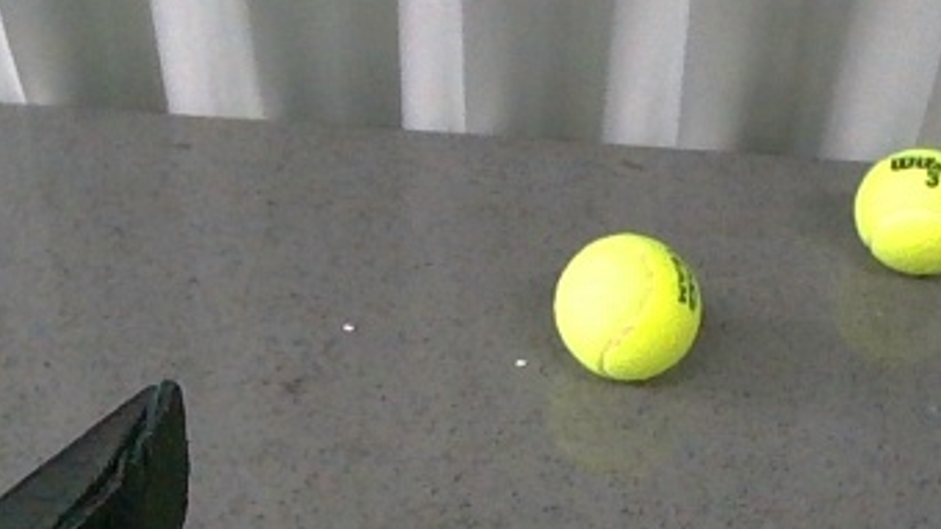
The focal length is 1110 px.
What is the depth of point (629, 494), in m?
0.460
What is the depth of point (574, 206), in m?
0.656
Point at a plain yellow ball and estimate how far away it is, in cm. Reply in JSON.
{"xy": [920, 203], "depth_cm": 57.9}
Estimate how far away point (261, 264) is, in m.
0.588
